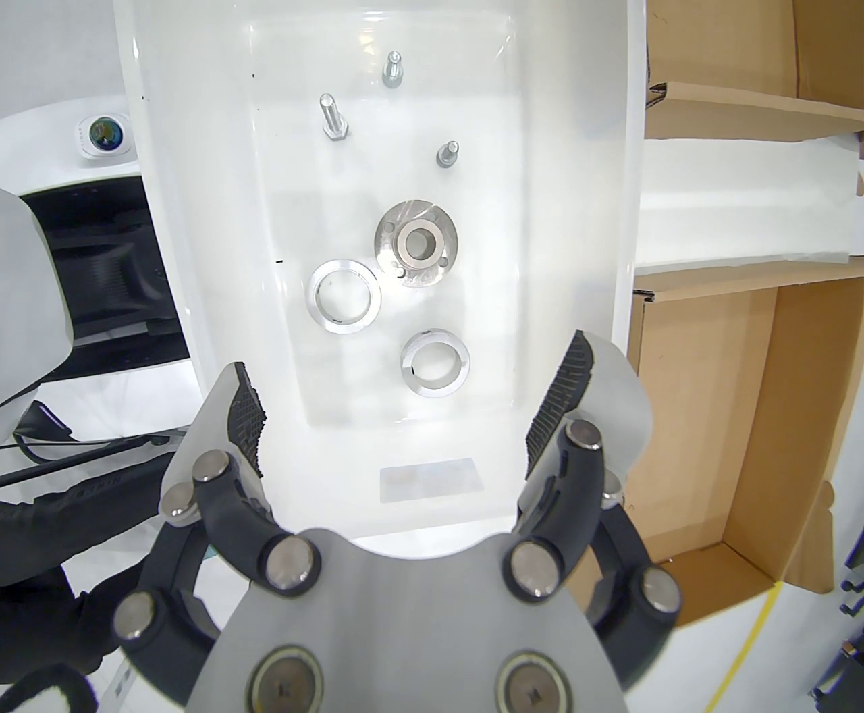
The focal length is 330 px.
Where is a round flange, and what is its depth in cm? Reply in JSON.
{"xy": [412, 223], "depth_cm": 21.1}
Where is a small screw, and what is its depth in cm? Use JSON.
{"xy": [391, 75], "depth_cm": 18.4}
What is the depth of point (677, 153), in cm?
22.5
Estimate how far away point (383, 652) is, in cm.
4.8
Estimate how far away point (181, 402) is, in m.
0.59
